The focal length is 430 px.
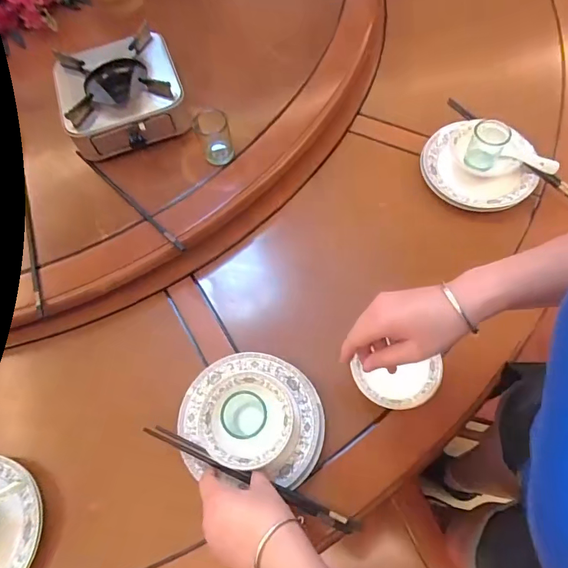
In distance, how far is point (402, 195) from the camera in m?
0.69

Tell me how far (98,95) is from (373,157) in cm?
43.2

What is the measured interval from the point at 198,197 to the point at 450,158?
399mm

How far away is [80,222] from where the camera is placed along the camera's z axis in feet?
2.08

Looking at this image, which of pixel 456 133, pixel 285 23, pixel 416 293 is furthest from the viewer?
pixel 285 23

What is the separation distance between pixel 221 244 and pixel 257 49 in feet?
2.84

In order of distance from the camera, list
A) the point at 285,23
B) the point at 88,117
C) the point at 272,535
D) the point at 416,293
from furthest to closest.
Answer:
the point at 285,23
the point at 88,117
the point at 416,293
the point at 272,535

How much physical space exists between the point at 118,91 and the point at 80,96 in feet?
0.28

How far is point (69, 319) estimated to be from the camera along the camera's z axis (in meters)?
0.60

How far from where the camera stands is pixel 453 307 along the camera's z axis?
0.40 meters

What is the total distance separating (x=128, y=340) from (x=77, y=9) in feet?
2.02

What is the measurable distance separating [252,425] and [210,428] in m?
0.05

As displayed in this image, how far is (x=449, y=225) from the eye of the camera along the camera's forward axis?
0.67 meters

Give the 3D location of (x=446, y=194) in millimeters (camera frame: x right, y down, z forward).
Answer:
(248, -137, 654)

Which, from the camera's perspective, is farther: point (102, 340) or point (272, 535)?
point (102, 340)

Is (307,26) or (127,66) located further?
(307,26)

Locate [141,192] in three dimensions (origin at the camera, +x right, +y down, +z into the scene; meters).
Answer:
(-0.216, -0.139, 0.648)

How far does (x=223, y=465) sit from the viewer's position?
1.592 feet

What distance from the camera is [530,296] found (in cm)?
38.2

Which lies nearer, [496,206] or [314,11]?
[496,206]

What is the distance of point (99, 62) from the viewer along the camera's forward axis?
2.097ft

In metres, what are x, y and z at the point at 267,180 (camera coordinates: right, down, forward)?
(-0.024, -0.154, 0.634)

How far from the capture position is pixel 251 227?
66.3 centimetres
